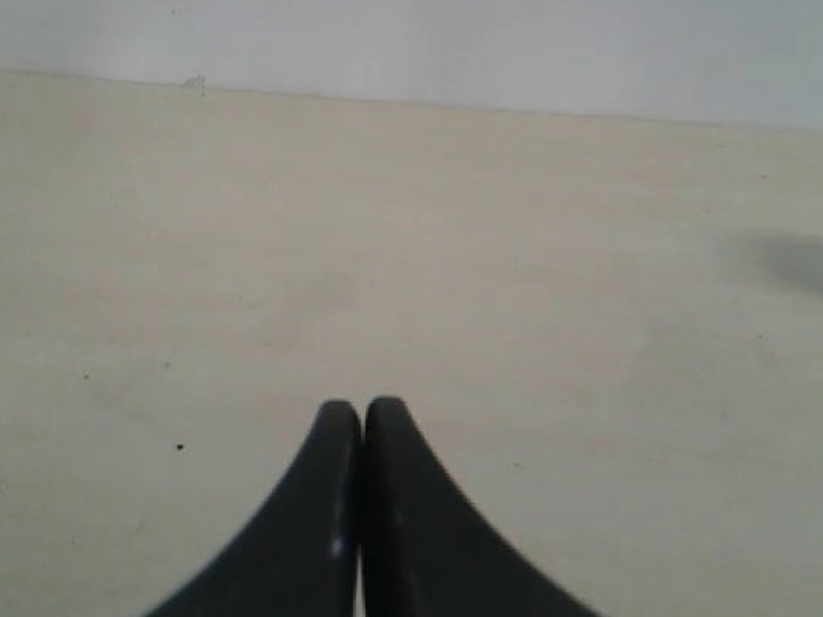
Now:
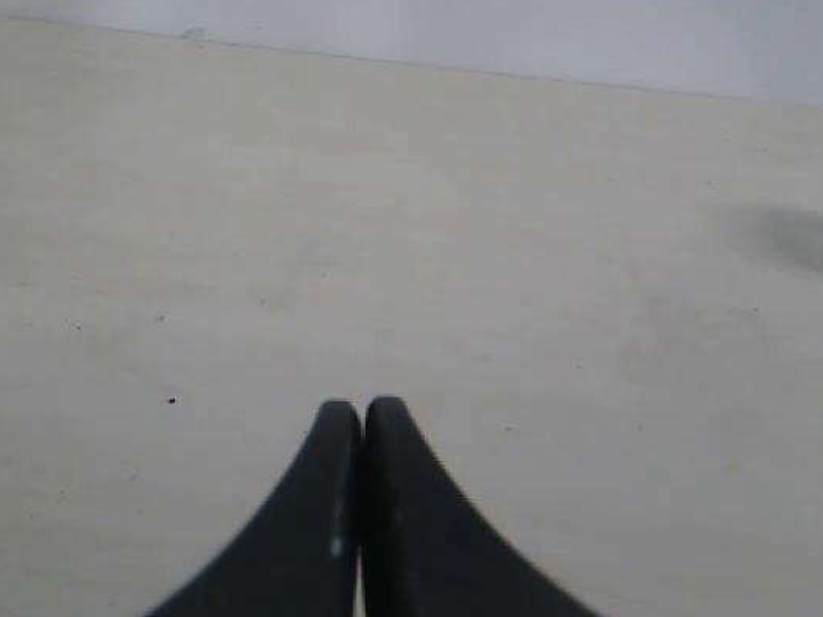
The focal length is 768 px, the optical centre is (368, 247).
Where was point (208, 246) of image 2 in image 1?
[212, 290]
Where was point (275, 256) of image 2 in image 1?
[279, 299]
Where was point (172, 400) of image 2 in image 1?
[179, 446]
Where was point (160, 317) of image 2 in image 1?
[166, 364]
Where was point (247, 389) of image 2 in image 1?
[253, 433]
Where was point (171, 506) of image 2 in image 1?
[179, 554]
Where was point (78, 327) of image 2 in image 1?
[86, 376]
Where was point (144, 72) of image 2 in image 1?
[147, 121]
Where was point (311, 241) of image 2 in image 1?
[314, 282]
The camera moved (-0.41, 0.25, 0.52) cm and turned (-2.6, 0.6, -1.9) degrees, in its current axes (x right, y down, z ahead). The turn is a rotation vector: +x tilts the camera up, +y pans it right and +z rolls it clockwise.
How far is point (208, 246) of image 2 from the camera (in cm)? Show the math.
Match in image 1: (212, 290)
Lens distortion: small
With the camera's turn undone = (212, 290) rotated by (2.6, -0.6, 1.9) degrees = (203, 250)
Parallax in x = 203 - 208 = -5 px, too small to triangulate
Depth ≈ 44.2 cm
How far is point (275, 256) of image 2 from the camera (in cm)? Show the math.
Match in image 1: (279, 299)
Lens distortion: small
With the camera's turn undone = (279, 299) rotated by (2.6, -0.6, 1.9) degrees = (270, 261)
Parallax in x = 270 - 275 = -5 px, too small to triangulate
Depth ≈ 43.8 cm
